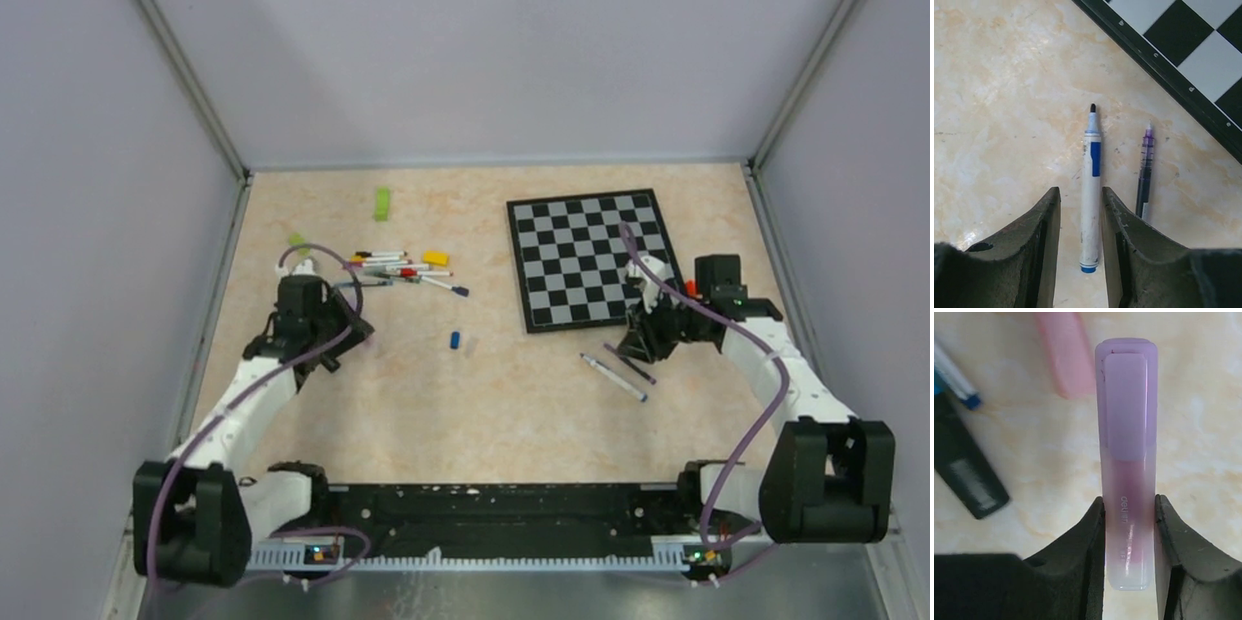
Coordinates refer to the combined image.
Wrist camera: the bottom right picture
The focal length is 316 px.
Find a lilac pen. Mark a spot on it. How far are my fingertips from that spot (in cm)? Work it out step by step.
Where the fingertips would meet: at (1132, 503), depth ~ 14.9 cm
Lilac pen: at (1126, 476), depth ~ 12.9 cm
Ahead = object depth - fingertip depth = 12.9 - 14.9 = -2.0 cm
Right of the fingertips ~ -0.3 cm
Down from the fingertips ~ -1.3 cm
Distance = sqrt(ahead**2 + right**2 + down**2) = sqrt((-2.0)**2 + (-0.3)**2 + (-1.3)**2) = 2.4 cm
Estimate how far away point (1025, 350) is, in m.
0.181
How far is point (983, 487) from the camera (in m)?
0.181
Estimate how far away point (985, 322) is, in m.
0.171
